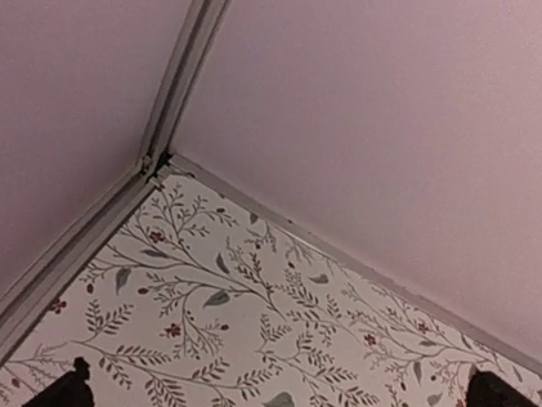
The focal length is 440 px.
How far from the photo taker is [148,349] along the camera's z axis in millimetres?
359

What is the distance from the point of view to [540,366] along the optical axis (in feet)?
1.850

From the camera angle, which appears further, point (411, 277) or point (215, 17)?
point (411, 277)

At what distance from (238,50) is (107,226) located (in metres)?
0.236

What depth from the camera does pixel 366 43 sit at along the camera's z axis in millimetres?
419

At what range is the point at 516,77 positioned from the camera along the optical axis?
387 mm

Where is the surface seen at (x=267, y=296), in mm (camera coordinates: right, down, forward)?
(-4, 98, 456)

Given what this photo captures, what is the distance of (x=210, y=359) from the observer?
1.244ft

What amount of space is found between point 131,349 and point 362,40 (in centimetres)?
36.6

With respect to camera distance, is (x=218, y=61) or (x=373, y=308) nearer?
(x=218, y=61)

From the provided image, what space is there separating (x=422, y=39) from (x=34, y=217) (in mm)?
405

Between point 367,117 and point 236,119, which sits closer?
point 367,117

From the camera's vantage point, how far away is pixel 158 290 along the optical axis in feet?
1.329

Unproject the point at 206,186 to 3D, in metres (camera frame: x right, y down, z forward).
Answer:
(-0.080, -0.021, 0.540)

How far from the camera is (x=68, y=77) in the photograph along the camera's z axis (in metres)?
0.291

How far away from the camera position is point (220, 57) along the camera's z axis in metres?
0.474

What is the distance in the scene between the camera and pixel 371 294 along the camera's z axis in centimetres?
52.6

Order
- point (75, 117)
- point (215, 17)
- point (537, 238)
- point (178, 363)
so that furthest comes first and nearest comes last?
point (537, 238), point (215, 17), point (178, 363), point (75, 117)

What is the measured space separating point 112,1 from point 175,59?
18.3 cm

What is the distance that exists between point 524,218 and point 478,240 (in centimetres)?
6.5

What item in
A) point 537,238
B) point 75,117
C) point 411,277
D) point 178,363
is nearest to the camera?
point 75,117

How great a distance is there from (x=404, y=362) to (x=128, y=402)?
0.310 metres

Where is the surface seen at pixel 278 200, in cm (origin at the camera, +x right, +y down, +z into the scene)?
(1.0, -0.4, 55.8)
